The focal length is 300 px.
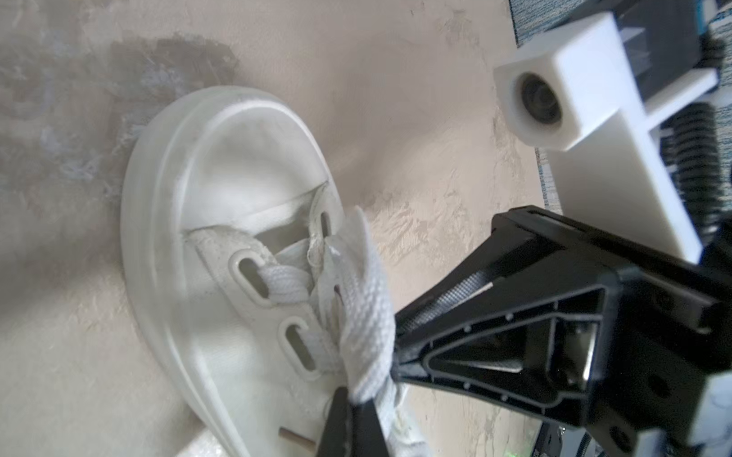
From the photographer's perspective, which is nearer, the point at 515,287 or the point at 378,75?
the point at 515,287

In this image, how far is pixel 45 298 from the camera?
0.110 meters

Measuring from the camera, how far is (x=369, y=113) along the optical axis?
0.239 m

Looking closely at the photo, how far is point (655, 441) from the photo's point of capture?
0.344 ft

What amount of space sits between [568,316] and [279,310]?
0.105 metres

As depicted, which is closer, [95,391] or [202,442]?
[95,391]

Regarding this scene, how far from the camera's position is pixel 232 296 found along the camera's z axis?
0.113 m

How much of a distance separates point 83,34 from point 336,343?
15.7cm

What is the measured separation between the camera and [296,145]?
13.3 centimetres

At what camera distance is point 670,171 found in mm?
113

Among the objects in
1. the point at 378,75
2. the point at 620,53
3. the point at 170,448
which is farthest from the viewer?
the point at 378,75

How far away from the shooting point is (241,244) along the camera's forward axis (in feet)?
0.374

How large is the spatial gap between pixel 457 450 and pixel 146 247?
0.330m

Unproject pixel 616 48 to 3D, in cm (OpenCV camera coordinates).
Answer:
(7.1, -4.8, 9.0)

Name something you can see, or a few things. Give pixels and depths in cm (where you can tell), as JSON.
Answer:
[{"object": "laces", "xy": [369, 308]}, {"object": "sneaker", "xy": [228, 159], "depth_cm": 11.3}]

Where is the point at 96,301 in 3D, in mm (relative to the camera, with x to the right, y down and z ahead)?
(-111, 28, 120)

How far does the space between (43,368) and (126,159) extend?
83 millimetres

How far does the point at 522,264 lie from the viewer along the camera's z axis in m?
0.139
